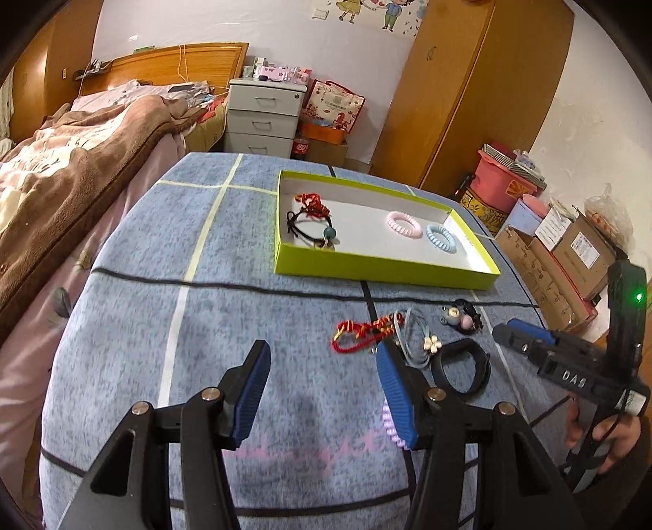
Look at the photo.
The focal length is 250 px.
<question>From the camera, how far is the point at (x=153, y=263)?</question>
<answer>Around 184 mm.</answer>
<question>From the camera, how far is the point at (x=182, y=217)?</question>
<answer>Around 234 mm.</answer>
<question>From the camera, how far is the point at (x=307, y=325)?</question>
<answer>Around 188 mm.</answer>
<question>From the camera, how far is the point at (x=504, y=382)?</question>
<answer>Around 191 mm.</answer>
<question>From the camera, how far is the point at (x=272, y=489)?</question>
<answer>Around 102 mm.</answer>
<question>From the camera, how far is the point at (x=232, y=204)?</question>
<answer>Around 269 mm.</answer>
